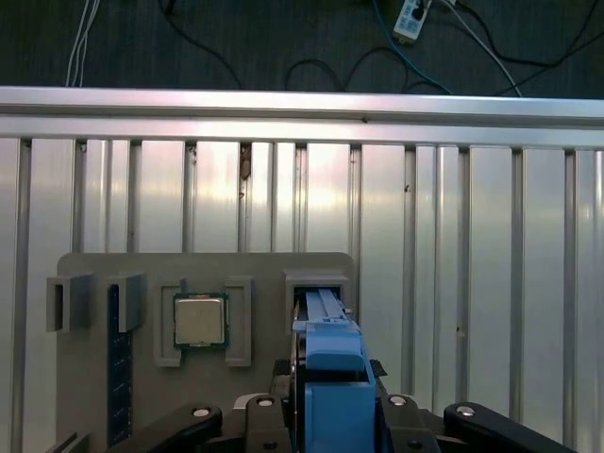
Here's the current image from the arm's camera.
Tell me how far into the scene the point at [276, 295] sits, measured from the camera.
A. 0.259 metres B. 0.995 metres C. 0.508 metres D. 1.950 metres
A.
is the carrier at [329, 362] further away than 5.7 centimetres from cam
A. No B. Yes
B.
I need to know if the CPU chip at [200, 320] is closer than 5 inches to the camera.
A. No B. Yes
A.
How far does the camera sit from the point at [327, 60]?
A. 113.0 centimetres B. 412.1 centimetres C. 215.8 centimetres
A.
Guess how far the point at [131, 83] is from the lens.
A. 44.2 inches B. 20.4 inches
A.
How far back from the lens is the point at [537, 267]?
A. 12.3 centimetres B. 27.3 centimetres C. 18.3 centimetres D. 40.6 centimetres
B.
